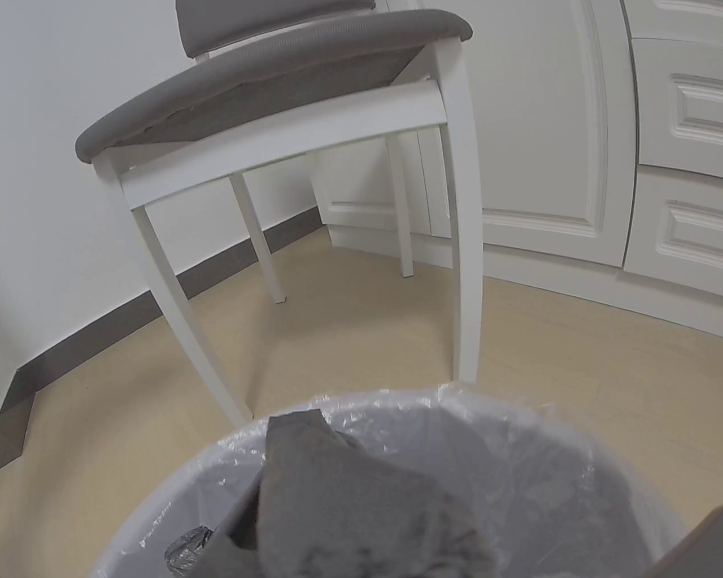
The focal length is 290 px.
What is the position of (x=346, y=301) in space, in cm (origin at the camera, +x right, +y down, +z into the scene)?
(-3.4, 2.8, 67.4)

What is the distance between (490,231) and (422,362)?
0.31m

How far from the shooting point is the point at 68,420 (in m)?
0.42

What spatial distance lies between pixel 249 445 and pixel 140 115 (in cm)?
25.9

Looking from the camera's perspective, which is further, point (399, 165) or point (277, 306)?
point (277, 306)

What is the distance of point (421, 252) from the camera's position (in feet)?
2.45

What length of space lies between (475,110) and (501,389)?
467mm

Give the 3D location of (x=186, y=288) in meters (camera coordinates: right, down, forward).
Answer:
(-0.558, 0.000, 0.834)

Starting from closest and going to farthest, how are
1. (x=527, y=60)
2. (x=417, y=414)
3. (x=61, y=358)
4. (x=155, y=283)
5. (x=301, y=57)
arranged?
1. (x=417, y=414)
2. (x=301, y=57)
3. (x=155, y=283)
4. (x=527, y=60)
5. (x=61, y=358)

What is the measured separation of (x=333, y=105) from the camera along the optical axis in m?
0.21

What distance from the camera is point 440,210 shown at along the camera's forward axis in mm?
634

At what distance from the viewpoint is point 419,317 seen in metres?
0.58

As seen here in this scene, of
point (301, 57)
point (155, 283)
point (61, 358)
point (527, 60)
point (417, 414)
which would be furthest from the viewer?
point (61, 358)

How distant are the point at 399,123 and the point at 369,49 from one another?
6.4 centimetres

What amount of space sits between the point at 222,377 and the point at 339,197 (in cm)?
62.0

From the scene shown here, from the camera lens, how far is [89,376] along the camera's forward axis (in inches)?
21.74

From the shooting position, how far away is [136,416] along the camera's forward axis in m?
0.43

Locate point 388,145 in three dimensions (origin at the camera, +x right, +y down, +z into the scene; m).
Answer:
(0.061, -0.290, 0.564)

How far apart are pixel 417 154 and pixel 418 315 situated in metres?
0.34

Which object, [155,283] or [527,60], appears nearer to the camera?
[155,283]

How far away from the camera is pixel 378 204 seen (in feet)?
2.46

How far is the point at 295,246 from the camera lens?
1.06m

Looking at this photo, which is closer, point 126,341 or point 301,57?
point 301,57
